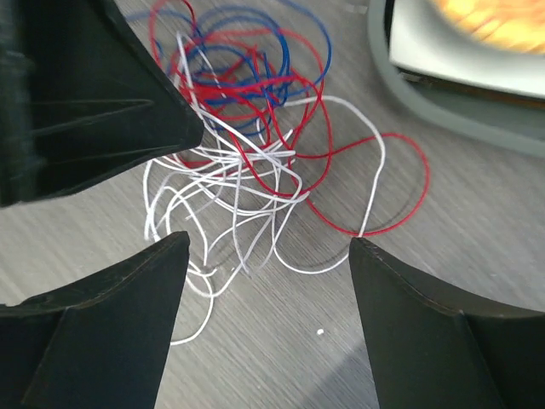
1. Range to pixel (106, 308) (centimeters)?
7.8cm
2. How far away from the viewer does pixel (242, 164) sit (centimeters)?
24.8cm
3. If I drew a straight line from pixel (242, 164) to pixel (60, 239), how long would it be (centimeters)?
15.5cm
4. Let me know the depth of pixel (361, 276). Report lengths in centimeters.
13.0cm
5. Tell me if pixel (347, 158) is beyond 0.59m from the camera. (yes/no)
no
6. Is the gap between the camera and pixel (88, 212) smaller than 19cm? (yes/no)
no
